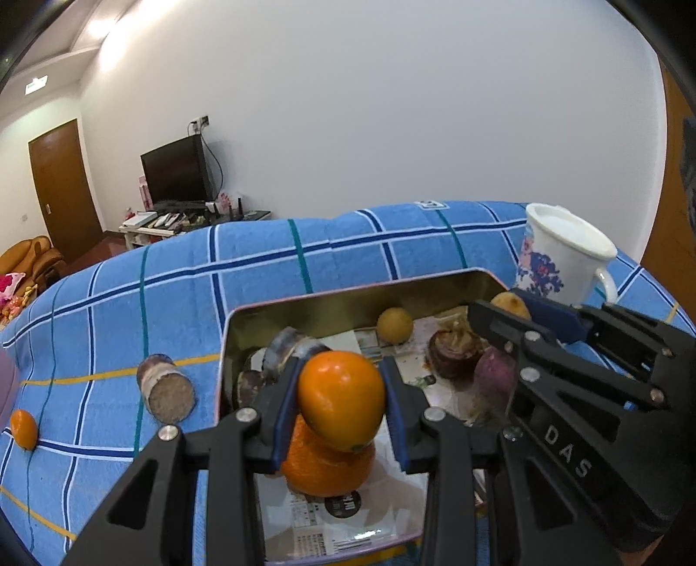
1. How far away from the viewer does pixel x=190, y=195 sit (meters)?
1.438 m or so.
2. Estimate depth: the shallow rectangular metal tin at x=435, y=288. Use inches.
I'd estimate 7.7 in.
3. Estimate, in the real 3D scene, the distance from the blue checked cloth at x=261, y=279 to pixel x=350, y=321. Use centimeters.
8.4 cm
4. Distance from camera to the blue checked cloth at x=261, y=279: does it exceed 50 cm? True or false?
false
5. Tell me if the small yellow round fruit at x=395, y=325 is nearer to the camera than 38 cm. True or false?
true
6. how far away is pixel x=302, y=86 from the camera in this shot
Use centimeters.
About 94.4 cm.
